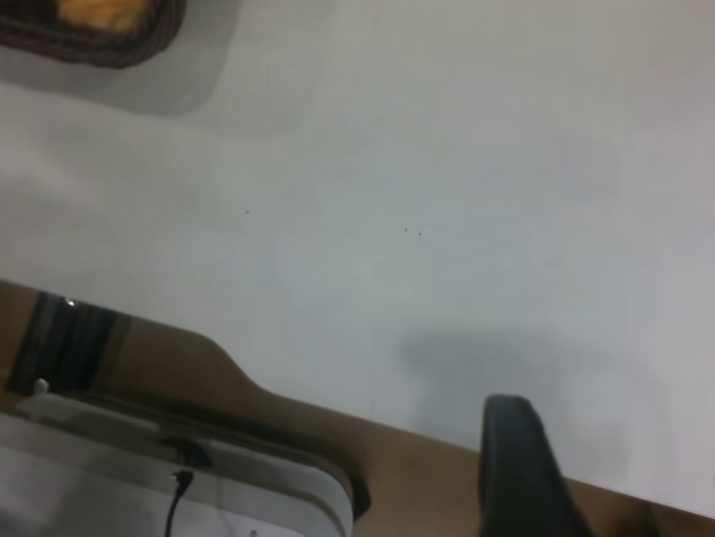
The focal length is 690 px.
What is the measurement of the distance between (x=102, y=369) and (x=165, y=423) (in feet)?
0.910

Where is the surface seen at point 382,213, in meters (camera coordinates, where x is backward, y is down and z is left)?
(-0.456, -0.037, -0.017)

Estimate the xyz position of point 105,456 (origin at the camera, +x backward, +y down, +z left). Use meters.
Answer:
(-0.920, 0.251, 0.336)

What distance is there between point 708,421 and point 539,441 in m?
0.389

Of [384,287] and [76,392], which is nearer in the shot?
[384,287]

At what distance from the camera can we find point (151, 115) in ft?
1.537

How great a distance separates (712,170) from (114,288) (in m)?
0.399

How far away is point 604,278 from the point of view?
1.467 ft

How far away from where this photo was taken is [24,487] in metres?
0.884

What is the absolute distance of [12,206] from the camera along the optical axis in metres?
0.466

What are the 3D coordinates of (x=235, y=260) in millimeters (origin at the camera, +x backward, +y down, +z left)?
(-457, -5, 81)

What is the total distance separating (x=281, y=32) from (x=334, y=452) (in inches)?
39.02

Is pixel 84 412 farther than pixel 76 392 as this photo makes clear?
No

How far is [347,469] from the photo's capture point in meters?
1.317

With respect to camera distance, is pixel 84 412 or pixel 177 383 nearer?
pixel 84 412

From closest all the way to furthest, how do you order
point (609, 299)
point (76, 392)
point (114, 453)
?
1. point (609, 299)
2. point (114, 453)
3. point (76, 392)

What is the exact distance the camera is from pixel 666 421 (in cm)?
43.8

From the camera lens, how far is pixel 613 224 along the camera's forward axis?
1.477 ft

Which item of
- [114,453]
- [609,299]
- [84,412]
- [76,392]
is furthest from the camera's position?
[76,392]

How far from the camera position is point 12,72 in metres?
0.475

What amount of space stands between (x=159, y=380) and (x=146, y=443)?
30.3 centimetres

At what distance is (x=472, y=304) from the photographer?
449 mm

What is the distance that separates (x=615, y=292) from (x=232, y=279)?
249mm
